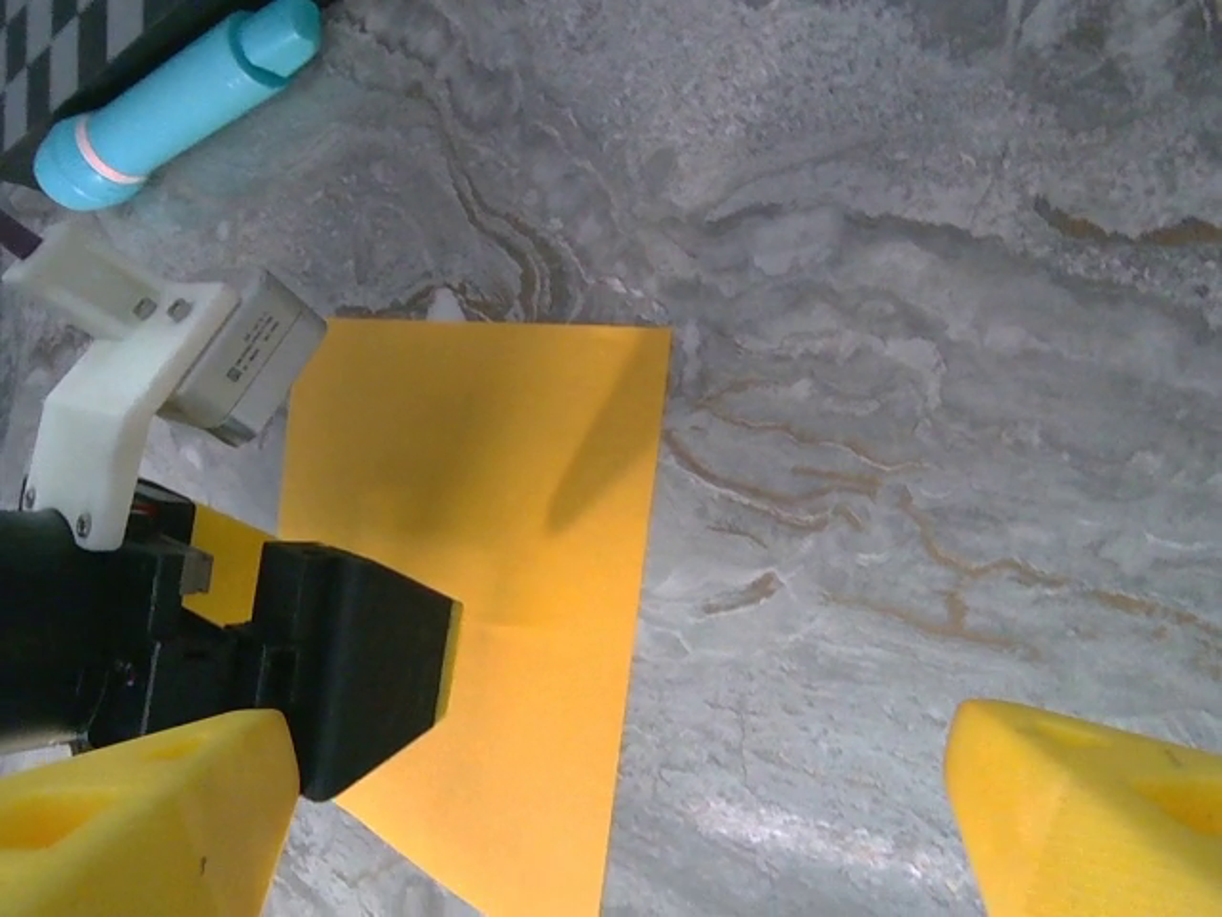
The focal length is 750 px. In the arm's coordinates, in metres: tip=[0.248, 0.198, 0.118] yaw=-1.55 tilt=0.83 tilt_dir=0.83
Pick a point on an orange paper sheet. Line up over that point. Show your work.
Orange paper sheet: pixel (472, 457)
Spot straight below the gripper: (891, 638)
Error right in the image ≈ -0.138 m
Error up in the image ≈ 0.052 m
Image right, in the arm's axes = (cos(yaw), sin(yaw)) = (cos(-1.55), sin(-1.55)) = (0.021, -1.000)
Image up, in the arm's axes = (-sin(yaw), cos(yaw)) = (1.000, 0.021)
Move = error right · image right + error up · image up = -0.138 · (0.021, -1.000) + 0.052 · (1.000, 0.021) = (0.049, 0.139) m
Goal = tip + move = (0.248, 0.198) + (0.049, 0.139) = (0.297, 0.337) m
Distance to move = √(0.049² + 0.139²) = 0.147 m
Lined up before the move (within 0.02 m)? 0.147 ≥ 0.02, so no
